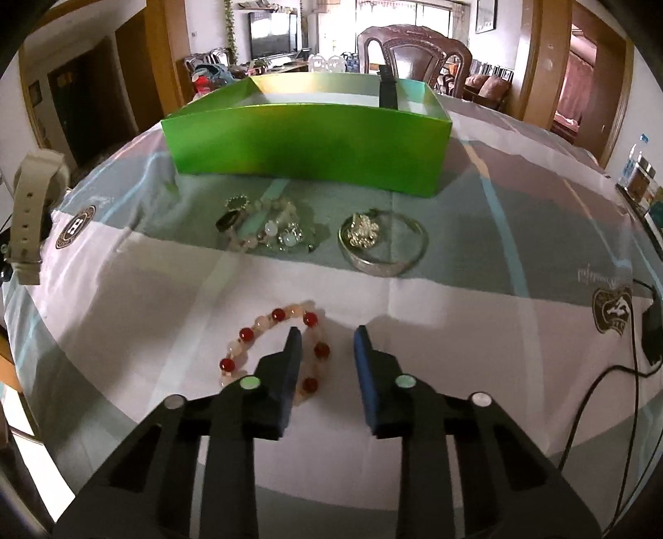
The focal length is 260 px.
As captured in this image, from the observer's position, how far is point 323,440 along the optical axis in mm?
98

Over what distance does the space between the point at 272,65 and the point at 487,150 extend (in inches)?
177.48

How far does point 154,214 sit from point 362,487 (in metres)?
0.263

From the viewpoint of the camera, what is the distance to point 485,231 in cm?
18.2

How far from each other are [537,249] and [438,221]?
0.336ft

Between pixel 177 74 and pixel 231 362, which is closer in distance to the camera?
pixel 231 362

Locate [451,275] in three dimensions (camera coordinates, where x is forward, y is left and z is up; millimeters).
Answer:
(155, -81, -4)

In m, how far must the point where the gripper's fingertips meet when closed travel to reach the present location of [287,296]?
0.037

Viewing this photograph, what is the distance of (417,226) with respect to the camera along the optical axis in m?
0.183

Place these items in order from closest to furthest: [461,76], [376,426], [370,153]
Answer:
[376,426]
[370,153]
[461,76]

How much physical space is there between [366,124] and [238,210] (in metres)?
0.120

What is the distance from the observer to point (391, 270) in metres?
0.157

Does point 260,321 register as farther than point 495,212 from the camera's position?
No

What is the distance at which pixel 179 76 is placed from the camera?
6.530ft

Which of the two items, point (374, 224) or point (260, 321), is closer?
point (260, 321)

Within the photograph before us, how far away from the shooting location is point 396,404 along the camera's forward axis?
0.069 meters

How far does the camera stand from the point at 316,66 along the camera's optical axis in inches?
144.23

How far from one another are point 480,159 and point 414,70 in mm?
775

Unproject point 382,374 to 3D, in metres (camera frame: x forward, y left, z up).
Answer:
(0.083, -0.019, -0.037)

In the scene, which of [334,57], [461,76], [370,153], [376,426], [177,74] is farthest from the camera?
[334,57]

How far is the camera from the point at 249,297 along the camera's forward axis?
147 millimetres

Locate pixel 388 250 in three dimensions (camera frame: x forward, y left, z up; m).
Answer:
(0.168, -0.040, 0.013)

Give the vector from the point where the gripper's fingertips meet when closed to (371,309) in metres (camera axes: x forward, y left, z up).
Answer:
(0.012, -0.023, 0.014)

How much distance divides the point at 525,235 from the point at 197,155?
1.080 feet

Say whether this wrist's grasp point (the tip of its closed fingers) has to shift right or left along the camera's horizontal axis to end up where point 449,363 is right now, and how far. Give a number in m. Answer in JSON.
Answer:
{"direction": "right", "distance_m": 0.064}

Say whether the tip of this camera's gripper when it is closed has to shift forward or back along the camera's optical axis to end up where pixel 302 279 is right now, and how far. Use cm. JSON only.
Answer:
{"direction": "forward", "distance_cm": 2.6}

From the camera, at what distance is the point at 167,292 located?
0.148 m
